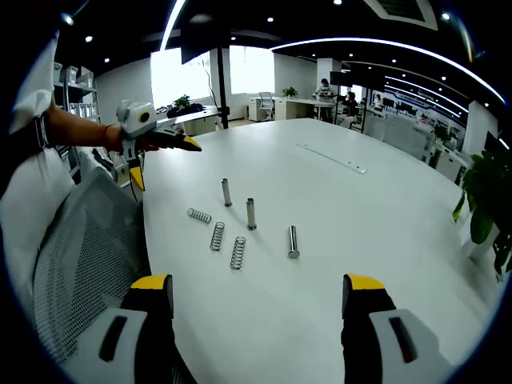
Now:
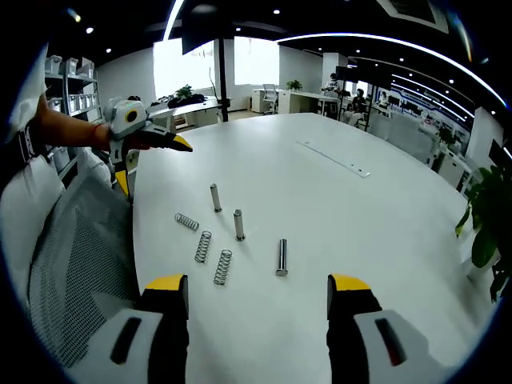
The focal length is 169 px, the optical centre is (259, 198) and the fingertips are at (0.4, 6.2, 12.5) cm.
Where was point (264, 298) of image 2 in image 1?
[279, 279]
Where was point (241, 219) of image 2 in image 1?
[253, 209]
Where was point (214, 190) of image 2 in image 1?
[225, 185]
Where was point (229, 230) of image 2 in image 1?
[240, 221]
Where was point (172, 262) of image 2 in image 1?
[185, 252]
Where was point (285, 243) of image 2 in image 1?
[295, 229]
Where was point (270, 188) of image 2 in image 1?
[276, 184]
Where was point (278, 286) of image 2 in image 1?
[291, 269]
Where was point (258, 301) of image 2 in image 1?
[273, 282]
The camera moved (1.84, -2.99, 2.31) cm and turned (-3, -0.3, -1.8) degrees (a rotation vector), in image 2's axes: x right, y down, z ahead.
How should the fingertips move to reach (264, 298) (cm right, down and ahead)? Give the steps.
In image 1: (279, 279)
Lens distortion: too large to triangulate
Depth by eye ≈ 19.0 cm
Right of the camera ≈ 0.7 cm
Down from the camera ≈ 13.0 cm
Offset = (right, down, depth) − fingertips = (0.7, 13.0, 19.0) − (0.4, 6.2, 12.5) = (0.3, 6.8, 6.5) cm
Between the fingers? no
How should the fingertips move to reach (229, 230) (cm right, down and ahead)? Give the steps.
In image 1: (240, 221)
Lens distortion: small
Without the rotation = (240, 221) rotated by (3, 0.3, 1.8) degrees = (240, 211)
Disparity in y = 211 − 230 = -19 px
Pixels from centre = 211 − 198 = 13 px
Depth = (focal length × move down − pixels from centre × move ahead) / disparity = (169 × (-2.99) − 13 × 2.31) / (-19) = (-505.31 − 30.03) / (-19) = -535.34 / (-19) = 28.2 cm
Right of the camera = (x − centre x) × depth / focal length = (229 − 259) × 28.2 / 169 = -5.0 cm
Down from the camera = (y − centre y) × depth / focal length = (230 − 198) × 28.2 / 169 = 5.3 cm
Offset = (right, down, depth) − fingertips = (-5.0, 5.3, 28.2) − (0.4, 6.2, 12.5) = (-5.4, -0.9, 15.7) cm
Between the fingers? no
